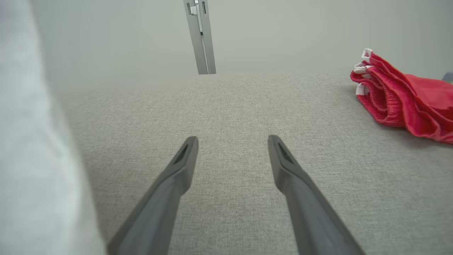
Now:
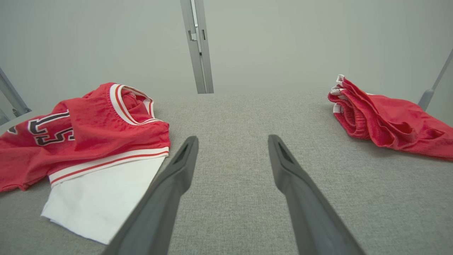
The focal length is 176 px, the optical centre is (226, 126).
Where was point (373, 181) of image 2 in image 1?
[410, 179]
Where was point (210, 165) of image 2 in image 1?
[211, 158]
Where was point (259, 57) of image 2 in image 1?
[267, 33]
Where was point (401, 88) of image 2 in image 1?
[421, 68]
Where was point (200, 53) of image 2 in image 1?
[200, 29]
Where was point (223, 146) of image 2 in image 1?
[228, 135]
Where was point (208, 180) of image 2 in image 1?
[210, 177]
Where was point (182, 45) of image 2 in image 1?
[180, 20]
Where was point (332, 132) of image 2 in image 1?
[357, 118]
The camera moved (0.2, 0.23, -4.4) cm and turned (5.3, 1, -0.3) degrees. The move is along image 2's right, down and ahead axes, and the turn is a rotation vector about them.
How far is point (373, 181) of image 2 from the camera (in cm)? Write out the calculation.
Same point in image 1: (410, 179)
Lens distortion: too large to triangulate
Depth by eye ≈ 20.9 cm
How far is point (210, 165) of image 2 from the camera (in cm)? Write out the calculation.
Same point in image 1: (211, 158)
Lens distortion: small
Corrected for the turn = (211, 158) rotated by (-5.3, -1, 0.3) degrees = (207, 175)
Shift in y = 175 - 165 = 10 px
Pixels from centre = 175 - 126 = 49 px
Depth = (focal length · move down - pixels from centre · move ahead) / shift = (176 · 0.23 - 49 · (-4.4)) / 10 = (40.48 - (-215.6)) / 10 = 256.08 / 10 = 25.6 cm
